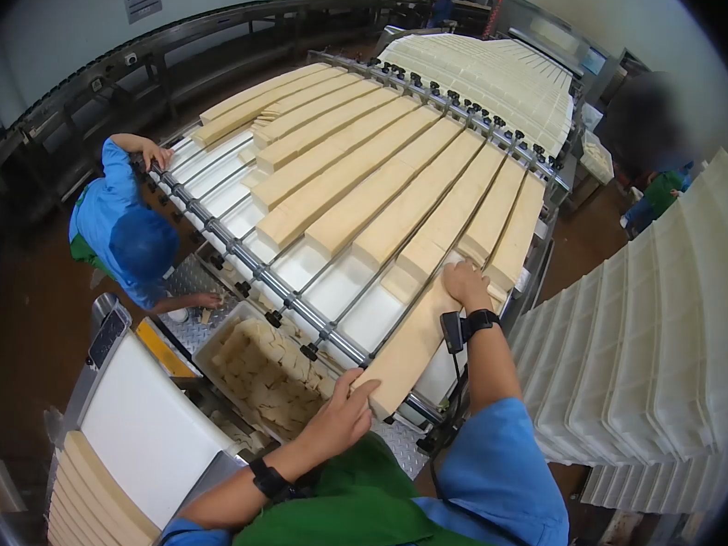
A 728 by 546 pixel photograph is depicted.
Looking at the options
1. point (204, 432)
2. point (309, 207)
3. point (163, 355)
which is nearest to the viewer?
point (204, 432)

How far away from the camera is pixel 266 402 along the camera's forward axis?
3.734ft

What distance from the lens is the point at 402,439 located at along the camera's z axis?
125.3 centimetres

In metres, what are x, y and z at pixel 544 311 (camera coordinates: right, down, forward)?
(0.843, 0.170, 1.129)

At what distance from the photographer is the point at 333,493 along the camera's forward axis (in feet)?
0.929

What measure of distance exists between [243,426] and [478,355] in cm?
116.2

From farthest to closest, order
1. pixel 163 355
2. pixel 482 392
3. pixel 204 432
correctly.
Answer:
pixel 163 355 > pixel 204 432 > pixel 482 392

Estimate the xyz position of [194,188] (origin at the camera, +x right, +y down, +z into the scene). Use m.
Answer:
(-0.464, -0.239, 0.664)

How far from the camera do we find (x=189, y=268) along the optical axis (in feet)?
4.326

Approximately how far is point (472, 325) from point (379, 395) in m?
0.190

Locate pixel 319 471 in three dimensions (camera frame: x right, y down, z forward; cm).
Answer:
(-7.3, 34.3, 40.1)

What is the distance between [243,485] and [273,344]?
3.333 ft

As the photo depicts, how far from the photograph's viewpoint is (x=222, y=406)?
118.5 centimetres

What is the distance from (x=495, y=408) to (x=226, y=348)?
125.5 centimetres

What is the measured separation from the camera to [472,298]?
476 mm

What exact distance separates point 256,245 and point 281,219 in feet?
0.287

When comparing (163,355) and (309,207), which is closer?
(309,207)

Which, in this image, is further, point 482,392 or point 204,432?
point 204,432

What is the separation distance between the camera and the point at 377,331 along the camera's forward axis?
1.804 feet

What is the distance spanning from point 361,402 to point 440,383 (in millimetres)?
236

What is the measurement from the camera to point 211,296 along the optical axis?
1196 mm

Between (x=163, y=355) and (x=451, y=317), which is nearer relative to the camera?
(x=451, y=317)

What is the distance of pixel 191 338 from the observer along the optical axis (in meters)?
1.307
